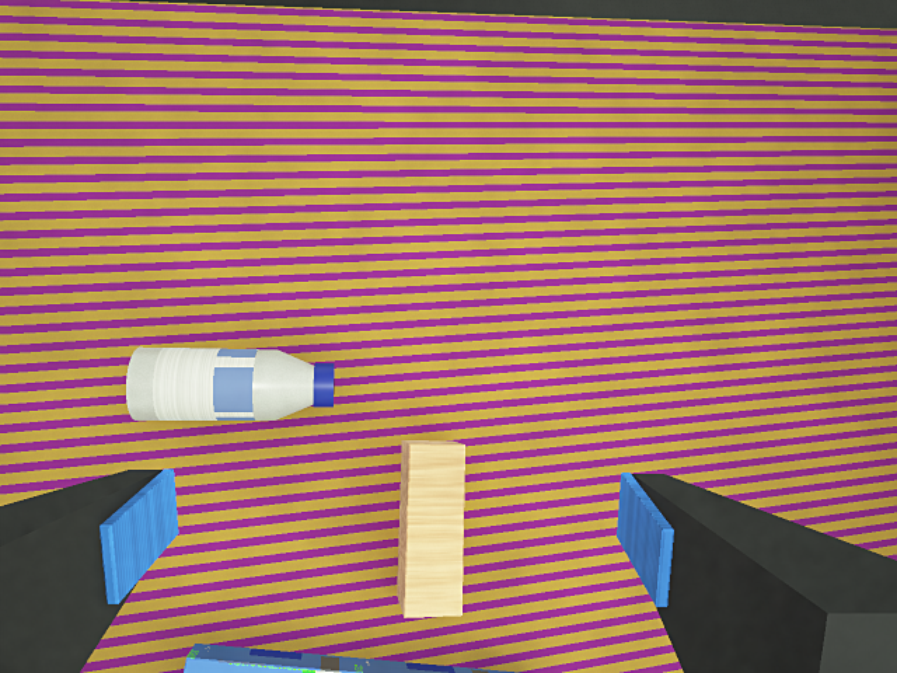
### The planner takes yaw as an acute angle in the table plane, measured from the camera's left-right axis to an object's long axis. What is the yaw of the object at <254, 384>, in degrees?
0 deg

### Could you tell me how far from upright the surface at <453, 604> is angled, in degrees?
89 deg

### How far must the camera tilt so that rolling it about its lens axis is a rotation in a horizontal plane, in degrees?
12 deg

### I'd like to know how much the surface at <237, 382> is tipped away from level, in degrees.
2 deg

